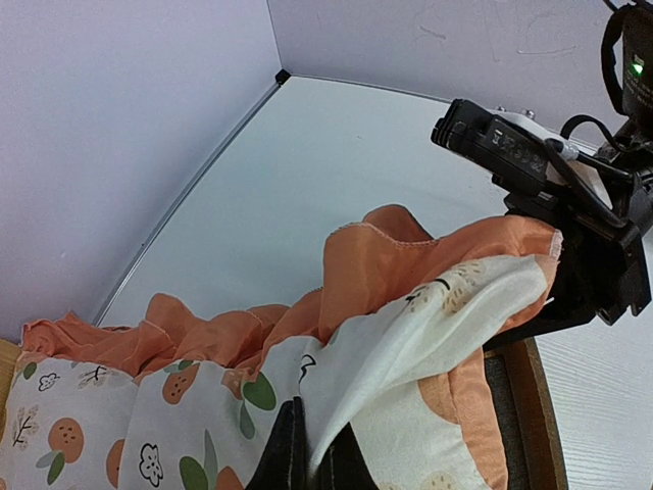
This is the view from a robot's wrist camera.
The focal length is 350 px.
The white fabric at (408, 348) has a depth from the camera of 3 in.
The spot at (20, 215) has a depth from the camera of 11 in.
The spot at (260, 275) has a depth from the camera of 16 in.
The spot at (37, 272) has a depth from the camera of 13 in.
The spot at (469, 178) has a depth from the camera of 17 in.
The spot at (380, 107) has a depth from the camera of 21 in.
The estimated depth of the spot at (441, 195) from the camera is 17 in.
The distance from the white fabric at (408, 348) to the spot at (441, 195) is 15 in.
